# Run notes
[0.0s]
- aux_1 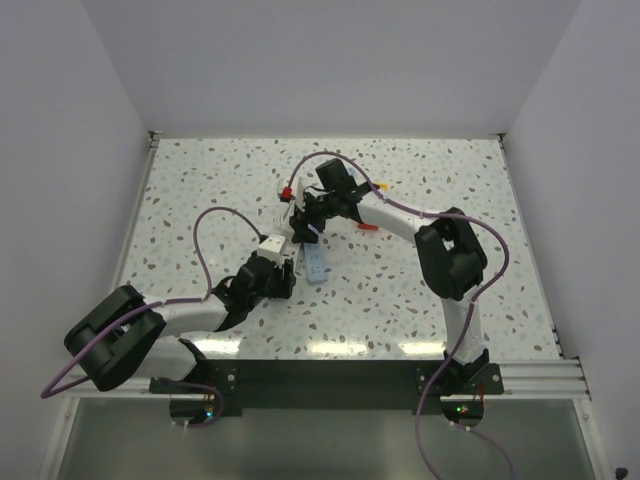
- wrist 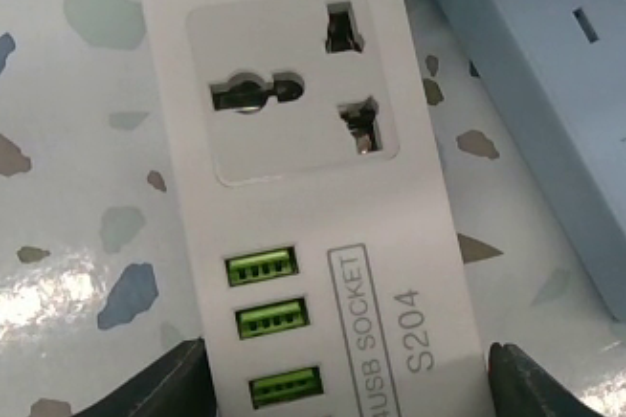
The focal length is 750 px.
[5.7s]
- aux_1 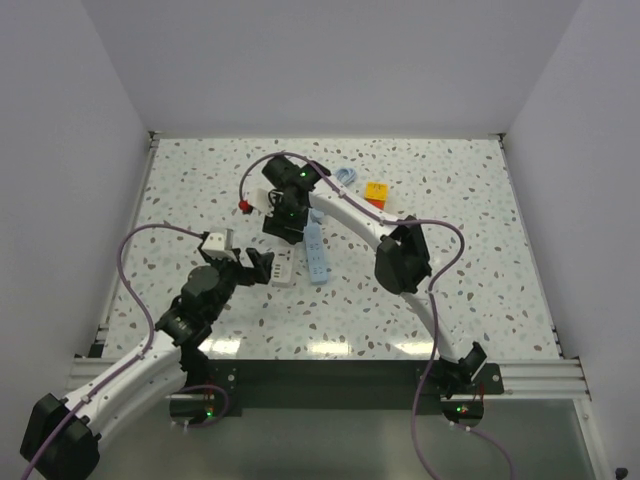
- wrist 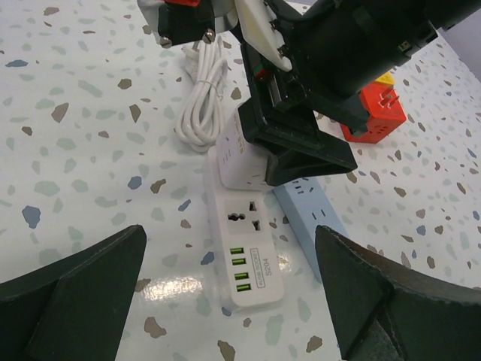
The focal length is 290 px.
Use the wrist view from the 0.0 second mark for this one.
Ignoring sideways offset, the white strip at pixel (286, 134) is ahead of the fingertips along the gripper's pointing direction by 2.4 centimeters.
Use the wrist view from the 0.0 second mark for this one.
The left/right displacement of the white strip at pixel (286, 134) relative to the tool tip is 1.1 centimeters to the left.
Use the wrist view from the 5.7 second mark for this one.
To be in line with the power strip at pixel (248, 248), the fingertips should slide 1.1 centimeters to the right.
